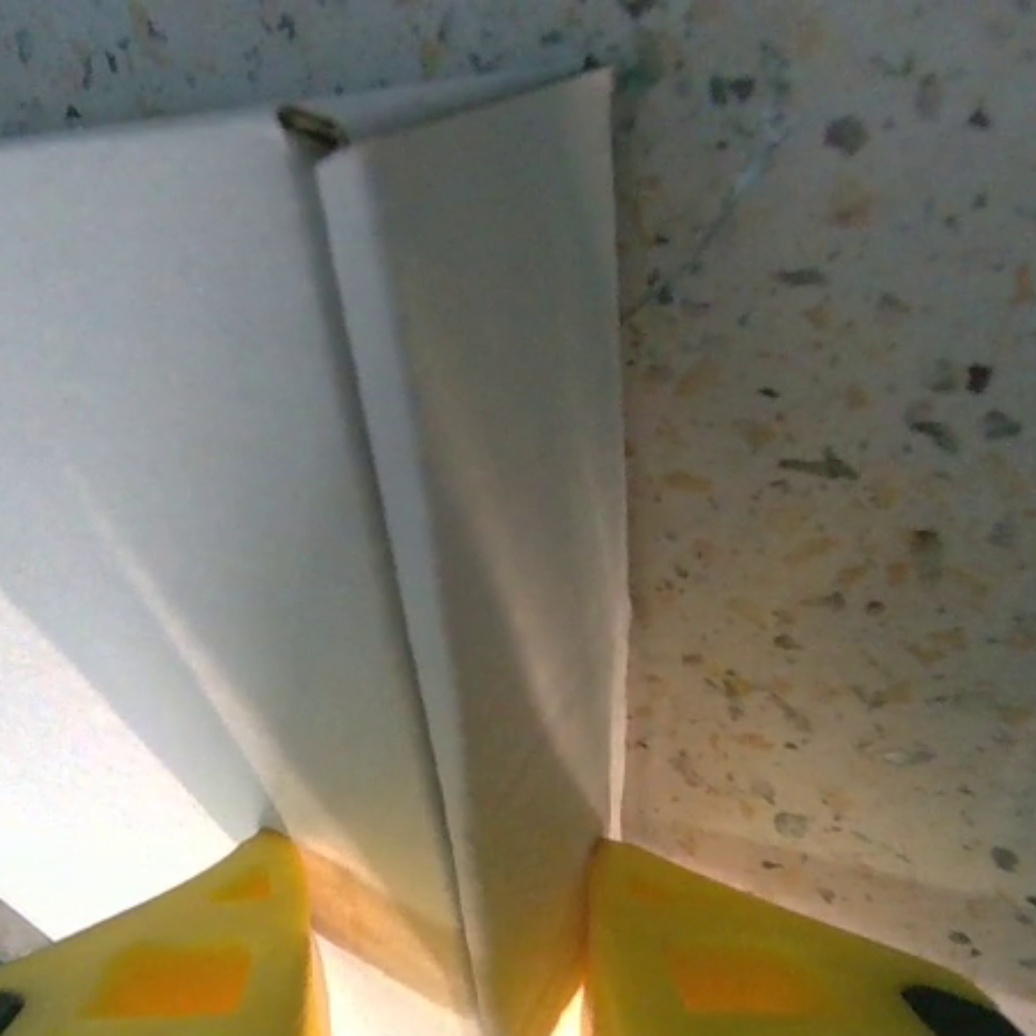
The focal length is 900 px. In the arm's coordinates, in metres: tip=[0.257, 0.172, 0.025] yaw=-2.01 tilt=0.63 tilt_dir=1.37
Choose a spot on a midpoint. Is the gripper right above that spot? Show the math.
Midpoint: at (446, 942)
Where the gripper would land: (457, 894)
Gap right in the image ≈ 0.004 m
Gap up in the image ≈ 0.005 m, after correcting for the viewing angle (in raw pixels, the point is below the landing spot)
Image right, in the arm's axes = (cos(yaw), sin(yaw)) = (cos(-2.01), sin(-2.01)) = (-0.425, -0.905)
Image up, in the arm's axes = (-sin(yaw), cos(yaw)) = (0.905, -0.425)
Move = gap right × image right + gap up × image up = 0.004 × (-0.425, -0.905) + 0.005 × (0.905, -0.425) = (0.003, -0.006) m
Target = tip + move = (0.257, 0.172) + (0.003, -0.006) = (0.260, 0.166) m
Distance to move = √(0.003² + (-0.006)²) = 0.007 m
Lined up (within 0.02 m)? 0.007 < 0.02, so yes
